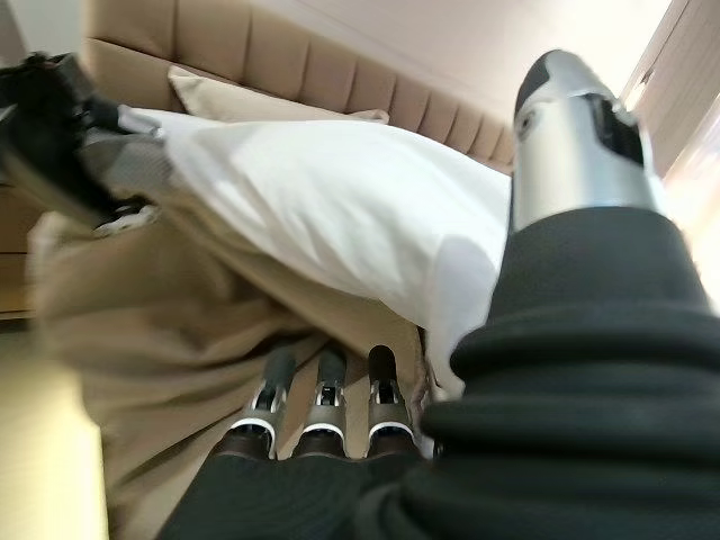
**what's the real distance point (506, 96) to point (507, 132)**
~0.5 feet.

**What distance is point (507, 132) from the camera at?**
~5.6 feet.

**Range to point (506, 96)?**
~5.4 feet.

